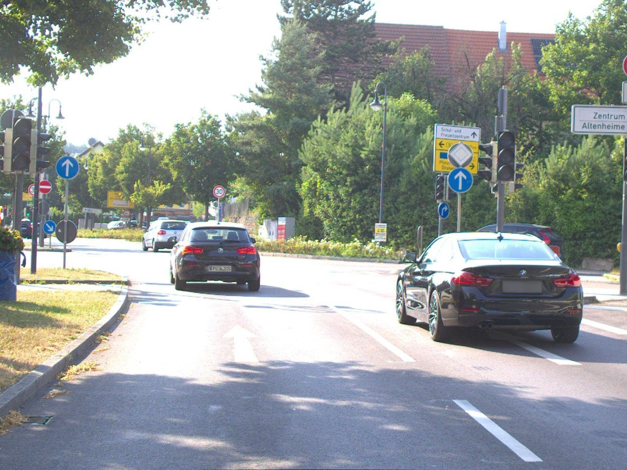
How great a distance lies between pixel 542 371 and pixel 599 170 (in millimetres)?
35649

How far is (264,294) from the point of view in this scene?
2670 cm

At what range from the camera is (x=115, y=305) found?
21.0 m

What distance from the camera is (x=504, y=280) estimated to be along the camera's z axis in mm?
15800

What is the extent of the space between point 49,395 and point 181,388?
46.7 inches

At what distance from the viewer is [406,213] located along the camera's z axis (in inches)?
2177

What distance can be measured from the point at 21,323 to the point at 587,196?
114ft

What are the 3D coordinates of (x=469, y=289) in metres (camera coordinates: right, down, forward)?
(1.85, 0.64, 15.89)

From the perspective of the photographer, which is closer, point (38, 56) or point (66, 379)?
point (66, 379)

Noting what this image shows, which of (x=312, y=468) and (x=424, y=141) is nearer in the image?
(x=312, y=468)

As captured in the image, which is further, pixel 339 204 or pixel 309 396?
pixel 339 204

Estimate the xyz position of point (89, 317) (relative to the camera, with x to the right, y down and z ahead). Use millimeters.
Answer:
(-3032, 1116, 18155)

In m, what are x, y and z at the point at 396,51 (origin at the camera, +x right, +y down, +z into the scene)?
(4.87, -10.70, 78.71)

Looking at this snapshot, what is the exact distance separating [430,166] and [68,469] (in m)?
46.0

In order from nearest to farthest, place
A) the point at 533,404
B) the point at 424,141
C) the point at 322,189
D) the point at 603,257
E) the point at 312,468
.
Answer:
the point at 312,468, the point at 533,404, the point at 603,257, the point at 424,141, the point at 322,189

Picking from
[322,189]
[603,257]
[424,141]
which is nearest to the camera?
[603,257]

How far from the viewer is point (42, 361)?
13.1 meters

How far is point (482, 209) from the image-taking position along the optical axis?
5210 cm

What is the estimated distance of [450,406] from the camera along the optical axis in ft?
36.1

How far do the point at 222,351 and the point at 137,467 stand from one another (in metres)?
7.01

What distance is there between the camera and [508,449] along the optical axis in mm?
8905

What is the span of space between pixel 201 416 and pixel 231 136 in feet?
196

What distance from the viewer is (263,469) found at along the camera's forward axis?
8117 millimetres
